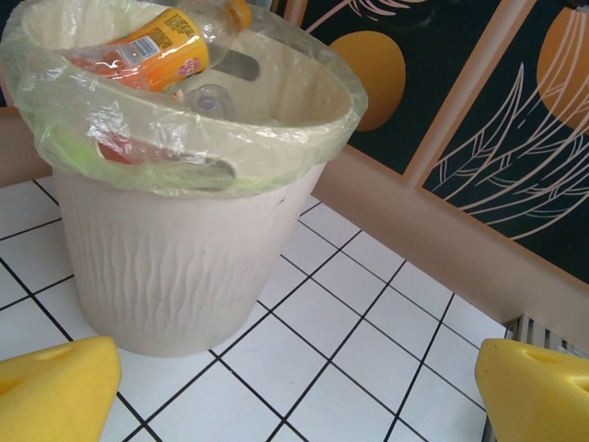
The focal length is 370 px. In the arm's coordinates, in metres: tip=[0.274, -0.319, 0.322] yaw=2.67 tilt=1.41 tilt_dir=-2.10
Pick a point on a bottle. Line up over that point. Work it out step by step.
Bottle: pixel (193, 34)
Where the gripper would land: below the image
Error right in the image ≈ -0.097 m
Error up in the image ≈ 0.316 m
Image right, in the arm's axes = (cos(yaw), sin(yaw)) = (cos(2.67), sin(2.67)) = (-0.891, 0.454)
Image up, in the arm's axes = (-sin(yaw), cos(yaw)) = (-0.454, -0.891)
Move = error right × image right + error up × image up = -0.097 × (-0.891, 0.454) + 0.316 × (-0.454, -0.891) = (-0.057, -0.326) m
Goal = tip + move = (0.274, -0.319) + (-0.057, -0.326) = (0.217, -0.645) m
Distance to move = √((-0.057)² + (-0.326)²) = 0.331 m
Lined up before the move (within 0.02 m)? 0.331 ≥ 0.02, so no
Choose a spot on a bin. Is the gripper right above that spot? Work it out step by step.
Bin: pixel (177, 239)
Where the gripper would land: below the image
Error right in the image ≈ -0.058 m
Error up in the image ≈ 0.158 m
Image right, in the arm's axes = (cos(yaw), sin(yaw)) = (cos(2.67), sin(2.67)) = (-0.891, 0.454)
Image up, in the arm's axes = (-sin(yaw), cos(yaw)) = (-0.454, -0.891)
Move = error right × image right + error up × image up = -0.058 × (-0.891, 0.454) + 0.158 × (-0.454, -0.891) = (-0.020, -0.167) m
Goal = tip + move = (0.274, -0.319) + (-0.020, -0.167) = (0.254, -0.486) m
Distance to move = √((-0.020)² + (-0.167)²) = 0.168 m
Lined up (within 0.02 m)? 0.168 ≥ 0.02, so no
